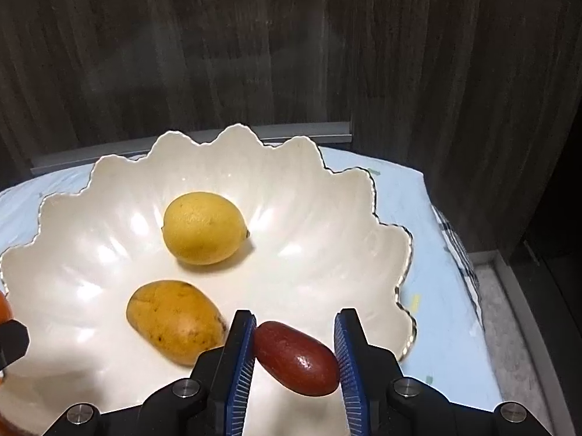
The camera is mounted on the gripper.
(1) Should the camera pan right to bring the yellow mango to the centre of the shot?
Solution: no
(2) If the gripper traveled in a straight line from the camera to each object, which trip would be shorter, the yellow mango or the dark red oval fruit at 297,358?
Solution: the dark red oval fruit
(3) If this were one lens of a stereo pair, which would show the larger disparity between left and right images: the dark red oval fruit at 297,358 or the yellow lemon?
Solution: the dark red oval fruit
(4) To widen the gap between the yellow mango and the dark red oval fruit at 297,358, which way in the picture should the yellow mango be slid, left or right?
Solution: left
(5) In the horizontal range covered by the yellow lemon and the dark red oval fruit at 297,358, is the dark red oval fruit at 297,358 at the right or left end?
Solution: right
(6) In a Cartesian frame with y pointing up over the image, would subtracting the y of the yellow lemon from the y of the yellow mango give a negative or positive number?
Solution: negative
